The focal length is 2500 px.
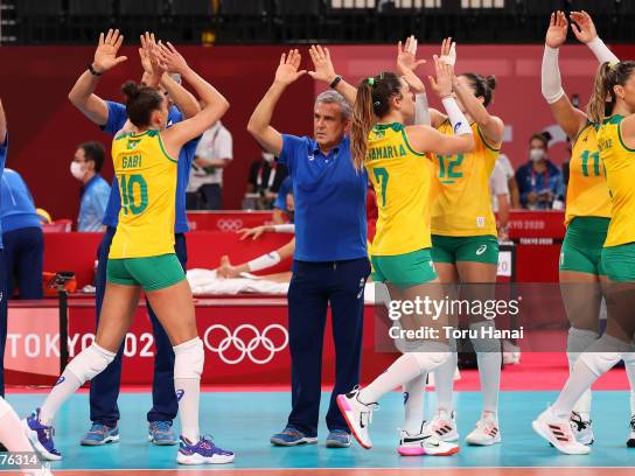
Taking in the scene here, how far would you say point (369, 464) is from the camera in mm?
12868

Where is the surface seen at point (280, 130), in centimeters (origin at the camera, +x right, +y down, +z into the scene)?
(-50, -147, 3412)

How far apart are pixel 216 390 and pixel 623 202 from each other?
6244mm

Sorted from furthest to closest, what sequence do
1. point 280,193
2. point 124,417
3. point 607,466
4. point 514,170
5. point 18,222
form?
point 514,170
point 280,193
point 18,222
point 124,417
point 607,466

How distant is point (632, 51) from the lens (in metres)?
32.9

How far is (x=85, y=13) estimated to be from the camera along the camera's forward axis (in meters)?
33.1

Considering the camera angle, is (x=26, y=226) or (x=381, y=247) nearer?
(x=381, y=247)

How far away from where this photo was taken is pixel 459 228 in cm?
1412

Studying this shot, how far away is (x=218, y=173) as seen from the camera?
3106cm

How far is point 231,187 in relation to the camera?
112 feet

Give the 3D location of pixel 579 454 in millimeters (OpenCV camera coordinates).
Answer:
(1405, 1161, 13418)

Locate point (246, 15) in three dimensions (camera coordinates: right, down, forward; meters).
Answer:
(-0.94, -2.97, 33.37)

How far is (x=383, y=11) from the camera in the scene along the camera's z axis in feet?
110

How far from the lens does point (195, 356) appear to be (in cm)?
1287

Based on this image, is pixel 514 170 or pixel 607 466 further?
pixel 514 170

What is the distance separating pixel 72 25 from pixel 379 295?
1508 centimetres

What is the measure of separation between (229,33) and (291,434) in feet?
65.1

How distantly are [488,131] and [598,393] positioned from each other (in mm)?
4497

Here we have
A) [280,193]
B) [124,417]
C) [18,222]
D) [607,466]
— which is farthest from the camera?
[280,193]

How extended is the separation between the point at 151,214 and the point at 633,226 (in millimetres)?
2523

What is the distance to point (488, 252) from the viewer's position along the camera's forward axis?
14.2m

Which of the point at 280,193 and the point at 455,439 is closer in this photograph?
the point at 455,439

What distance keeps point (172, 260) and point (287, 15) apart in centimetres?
2061
